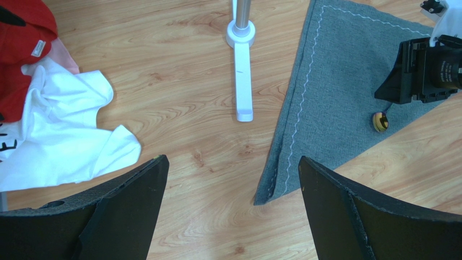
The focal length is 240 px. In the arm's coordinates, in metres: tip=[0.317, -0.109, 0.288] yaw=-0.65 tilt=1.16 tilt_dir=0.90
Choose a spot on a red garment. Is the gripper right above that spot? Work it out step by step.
Red garment: at (21, 49)
Spot straight below the gripper: (226, 186)
Offset right in the picture ≈ -0.319 m
Offset up in the picture ≈ 0.196 m
Picture right, in the arm's axes = (cos(yaw), sin(yaw)) = (cos(-0.65), sin(-0.65)) = (0.796, -0.605)
Picture up, in the arm's axes = (-sin(yaw), cos(yaw)) = (0.605, 0.796)
Move = offset right × picture right + offset up × picture up = -0.319 × (0.796, -0.605) + 0.196 × (0.605, 0.796) = (-0.135, 0.349) m
Target = tip + move = (0.317, -0.109) + (-0.135, 0.349) = (0.182, 0.240) m
Length of the move = √((-0.135)² + 0.349²) = 0.374 m
Lined up (within 0.02 m)? 0.374 ≥ 0.02, so no
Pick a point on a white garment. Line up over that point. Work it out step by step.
White garment: at (65, 135)
Spot straight below the gripper: (226, 186)
Offset right in the picture ≈ -0.260 m
Offset up in the picture ≈ 0.073 m
Picture right, in the arm's axes = (cos(yaw), sin(yaw)) = (cos(-0.65), sin(-0.65)) = (0.796, -0.605)
Picture up, in the arm's axes = (-sin(yaw), cos(yaw)) = (0.605, 0.796)
Move = offset right × picture right + offset up × picture up = -0.260 × (0.796, -0.605) + 0.073 × (0.605, 0.796) = (-0.163, 0.215) m
Target = tip + move = (0.317, -0.109) + (-0.163, 0.215) = (0.154, 0.106) m
Length of the move = √((-0.163)² + 0.215²) = 0.270 m
Lined up to begin with (within 0.02 m)? 0.270 ≥ 0.02, so no
